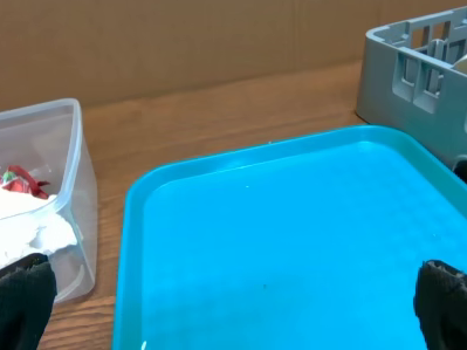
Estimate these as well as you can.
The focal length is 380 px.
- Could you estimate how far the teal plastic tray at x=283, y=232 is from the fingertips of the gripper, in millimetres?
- The fingertips are 241 millimetres from the teal plastic tray at x=283, y=232.
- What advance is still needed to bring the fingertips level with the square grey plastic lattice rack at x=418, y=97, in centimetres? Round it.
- 29 centimetres ahead.
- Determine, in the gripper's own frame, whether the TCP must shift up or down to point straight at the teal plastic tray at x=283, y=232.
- For pointing at the teal plastic tray at x=283, y=232, the required vertical shift in the gripper's own frame is down.
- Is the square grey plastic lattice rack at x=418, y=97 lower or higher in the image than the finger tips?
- The square grey plastic lattice rack at x=418, y=97 is higher in the image.
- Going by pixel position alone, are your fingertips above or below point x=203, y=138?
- In the picture, the fingertips are below point x=203, y=138.
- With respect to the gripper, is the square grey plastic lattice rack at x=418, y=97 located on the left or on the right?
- right
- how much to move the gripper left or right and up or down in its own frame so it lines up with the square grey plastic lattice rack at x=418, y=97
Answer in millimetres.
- To center the square grey plastic lattice rack at x=418, y=97 on the tool axis, the gripper moves 185 millimetres to the right and 58 millimetres down.
